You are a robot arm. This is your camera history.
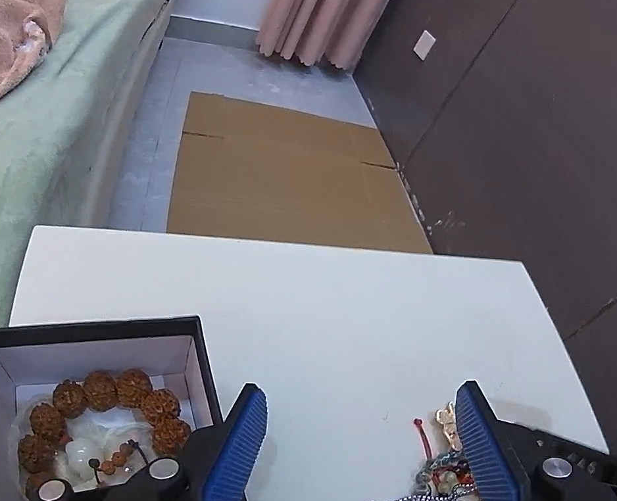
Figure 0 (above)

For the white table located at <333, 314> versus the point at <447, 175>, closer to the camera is the white table located at <333, 314>.
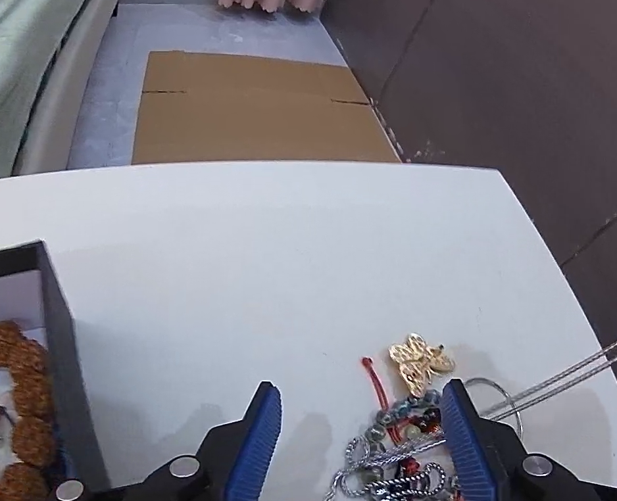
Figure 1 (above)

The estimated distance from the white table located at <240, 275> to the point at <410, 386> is ten centimetres.
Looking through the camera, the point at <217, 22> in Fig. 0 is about one hundred forty-five centimetres away.
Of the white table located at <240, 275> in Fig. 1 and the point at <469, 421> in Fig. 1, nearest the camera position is the point at <469, 421> in Fig. 1.
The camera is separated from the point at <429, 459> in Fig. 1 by seventeen centimetres.
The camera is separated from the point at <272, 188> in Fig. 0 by one hundred four centimetres.
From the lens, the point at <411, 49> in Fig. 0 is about one hundred twenty-eight centimetres away.
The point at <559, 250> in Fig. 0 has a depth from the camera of seventy centimetres.
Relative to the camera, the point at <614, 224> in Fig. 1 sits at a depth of fifty-two centimetres.
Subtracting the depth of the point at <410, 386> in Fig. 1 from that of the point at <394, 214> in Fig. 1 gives seven centimetres.
